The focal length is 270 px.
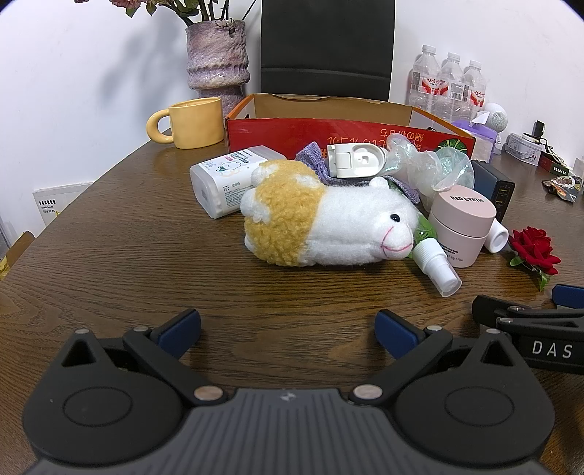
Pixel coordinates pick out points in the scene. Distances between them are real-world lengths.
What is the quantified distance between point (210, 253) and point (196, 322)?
0.079 metres

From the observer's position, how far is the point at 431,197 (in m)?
0.194

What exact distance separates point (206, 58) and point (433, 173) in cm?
45.9

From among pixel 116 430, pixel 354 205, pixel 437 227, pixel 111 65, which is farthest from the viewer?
pixel 111 65

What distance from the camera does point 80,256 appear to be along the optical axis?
0.199 m

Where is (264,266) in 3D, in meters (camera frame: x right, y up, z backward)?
(-0.018, -0.014, -0.194)

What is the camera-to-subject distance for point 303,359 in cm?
13.7

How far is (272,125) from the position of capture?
0.932ft

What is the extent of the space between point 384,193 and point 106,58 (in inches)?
30.96

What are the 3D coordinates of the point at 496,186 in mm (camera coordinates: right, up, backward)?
(206, 60, -210)

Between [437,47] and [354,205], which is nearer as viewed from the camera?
[354,205]

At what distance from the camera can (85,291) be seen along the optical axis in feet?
0.548

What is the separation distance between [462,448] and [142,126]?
80.3 centimetres

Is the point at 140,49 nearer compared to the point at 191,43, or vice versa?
the point at 191,43

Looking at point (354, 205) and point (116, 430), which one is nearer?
point (116, 430)

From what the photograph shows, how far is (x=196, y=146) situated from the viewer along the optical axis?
414mm

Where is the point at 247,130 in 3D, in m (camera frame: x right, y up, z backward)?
(-0.048, 0.132, -0.289)

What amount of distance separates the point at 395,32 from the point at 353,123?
41.9cm

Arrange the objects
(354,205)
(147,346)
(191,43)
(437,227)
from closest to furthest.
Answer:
(147,346) → (354,205) → (437,227) → (191,43)

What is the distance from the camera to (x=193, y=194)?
283mm

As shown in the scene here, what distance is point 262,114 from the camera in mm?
475

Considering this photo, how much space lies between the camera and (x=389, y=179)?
22.0cm

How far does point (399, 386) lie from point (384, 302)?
0.365 feet
